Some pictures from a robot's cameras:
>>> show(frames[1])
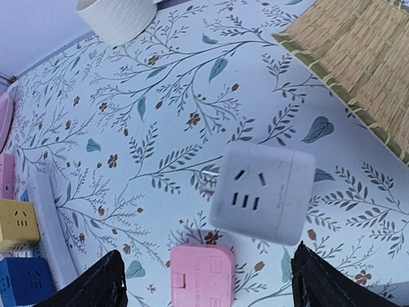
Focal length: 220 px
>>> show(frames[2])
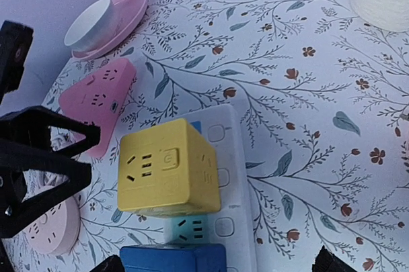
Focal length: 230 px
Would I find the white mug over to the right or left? right
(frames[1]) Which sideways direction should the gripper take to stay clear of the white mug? right
